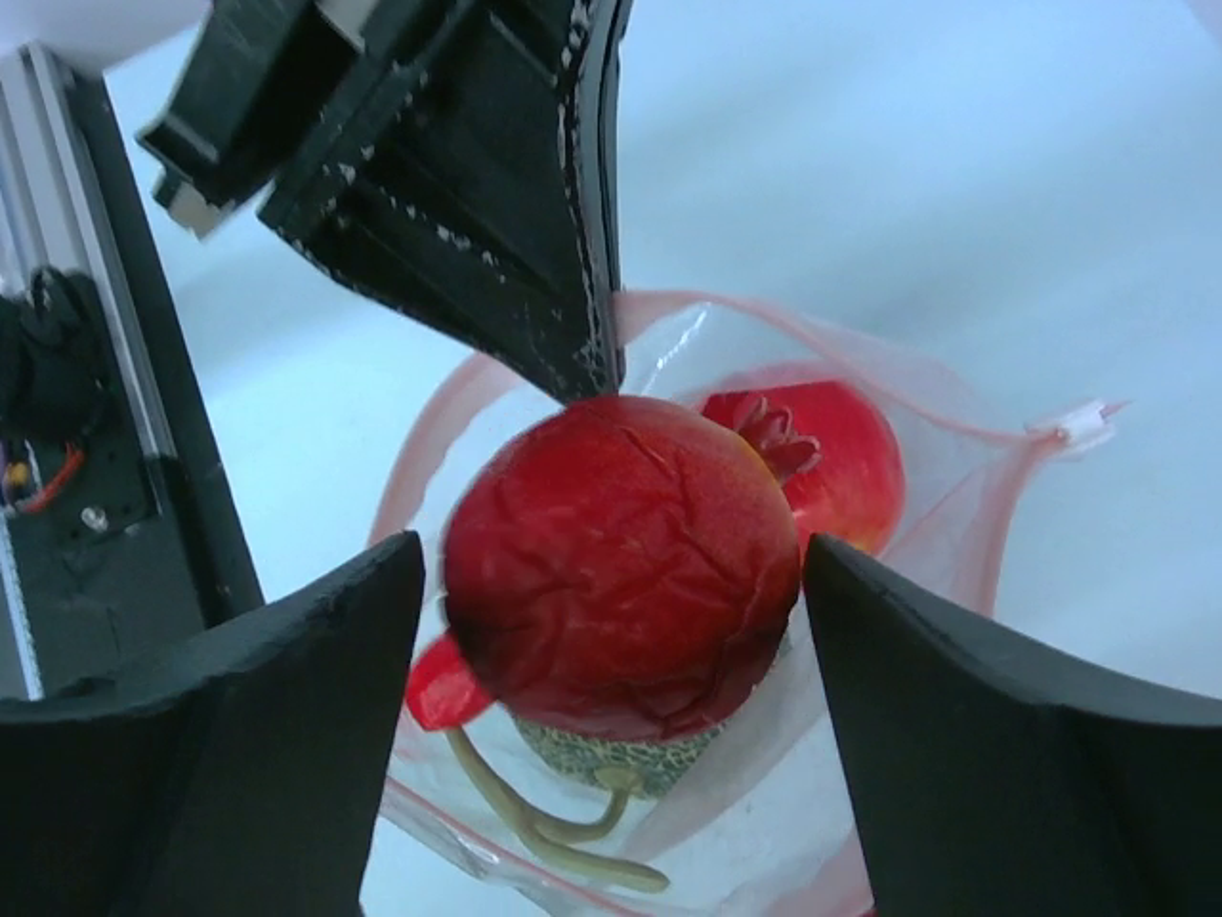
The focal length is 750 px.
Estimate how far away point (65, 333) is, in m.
0.51
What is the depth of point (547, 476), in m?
0.13
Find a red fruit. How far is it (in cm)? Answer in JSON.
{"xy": [621, 545], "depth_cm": 12.5}
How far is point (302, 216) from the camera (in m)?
0.14
